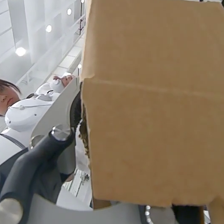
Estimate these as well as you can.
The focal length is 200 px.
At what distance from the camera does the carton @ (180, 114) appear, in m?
0.068 m or so.
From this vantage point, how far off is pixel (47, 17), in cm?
Around 508.2 cm.
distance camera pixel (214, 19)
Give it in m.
Approximately 0.098 m.
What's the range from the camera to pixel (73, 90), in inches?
4.3 in from the camera.
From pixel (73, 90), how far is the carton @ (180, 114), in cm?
Roughly 6.2 cm.
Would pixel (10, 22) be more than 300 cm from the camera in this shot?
yes
